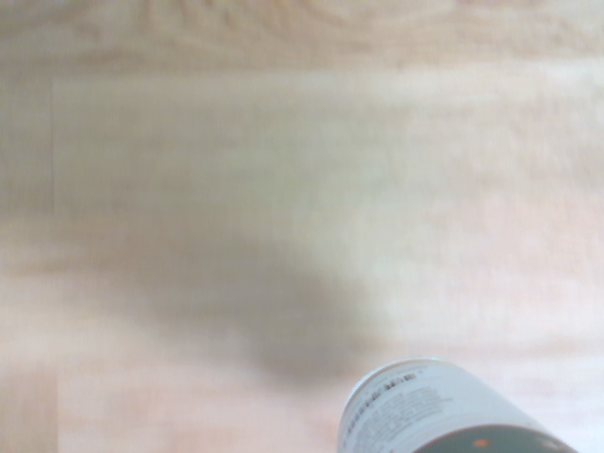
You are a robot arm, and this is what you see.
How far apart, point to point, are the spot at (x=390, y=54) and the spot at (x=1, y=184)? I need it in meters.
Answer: 0.144 meters
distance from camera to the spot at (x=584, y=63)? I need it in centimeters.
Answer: 20.8 centimeters
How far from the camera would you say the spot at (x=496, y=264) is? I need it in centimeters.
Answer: 20.3 centimeters
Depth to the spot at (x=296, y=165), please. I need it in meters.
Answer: 0.203 meters
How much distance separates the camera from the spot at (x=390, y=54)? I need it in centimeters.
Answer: 20.6 centimeters
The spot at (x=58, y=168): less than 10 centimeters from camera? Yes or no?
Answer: no
